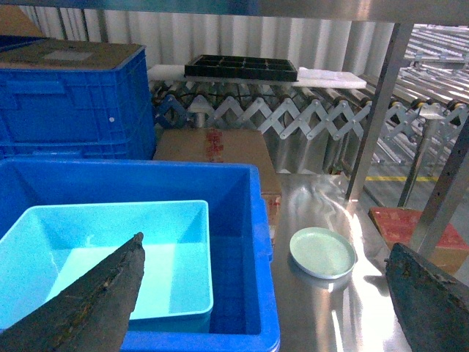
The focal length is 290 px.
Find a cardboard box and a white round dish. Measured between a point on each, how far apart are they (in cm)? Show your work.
Cardboard box: at (209, 146), depth ≈ 102.1 cm
White round dish: at (321, 252), depth ≈ 85.9 cm
Offset across the image ≈ 47.8 cm
Depth offset = 102.1 − 85.9 = 16.2 cm
Straight-line distance = √(offset across the image² + depth offset²) = √(47.8² + 16.2²) = 50.5 cm
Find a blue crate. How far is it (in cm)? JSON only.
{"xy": [93, 113], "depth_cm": 64.7}
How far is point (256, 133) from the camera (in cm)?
112.4
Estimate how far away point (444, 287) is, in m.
0.076
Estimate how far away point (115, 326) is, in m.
0.081
